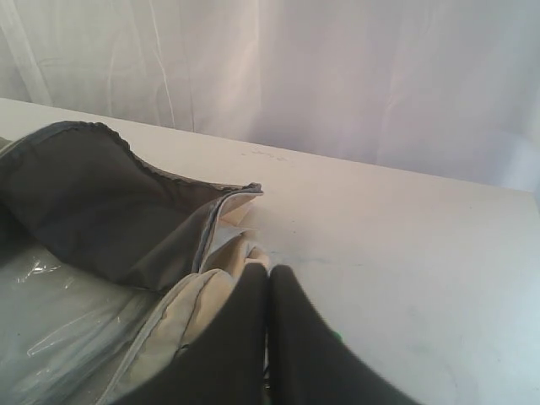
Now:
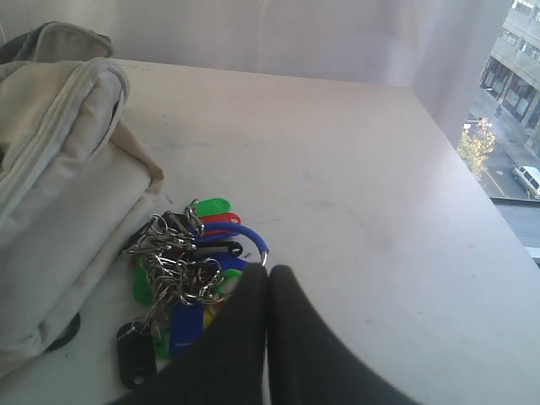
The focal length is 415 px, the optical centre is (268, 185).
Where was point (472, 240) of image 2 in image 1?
out of view
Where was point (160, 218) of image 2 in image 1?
hidden
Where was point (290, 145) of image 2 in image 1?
[400, 270]
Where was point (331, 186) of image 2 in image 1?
[431, 329]
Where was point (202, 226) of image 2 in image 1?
hidden
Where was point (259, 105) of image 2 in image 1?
[376, 212]
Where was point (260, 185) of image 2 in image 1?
[368, 318]
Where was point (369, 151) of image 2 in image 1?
[474, 287]
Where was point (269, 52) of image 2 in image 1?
[392, 141]
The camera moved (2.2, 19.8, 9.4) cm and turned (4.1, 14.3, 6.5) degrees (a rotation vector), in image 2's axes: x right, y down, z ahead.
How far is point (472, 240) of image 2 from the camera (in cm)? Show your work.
In image 1: out of view, so can't triangulate
Depth by eye ~ 39.7 cm
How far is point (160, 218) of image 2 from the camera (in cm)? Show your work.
In image 1: hidden, so can't triangulate
Depth by eye ~ 35.8 cm
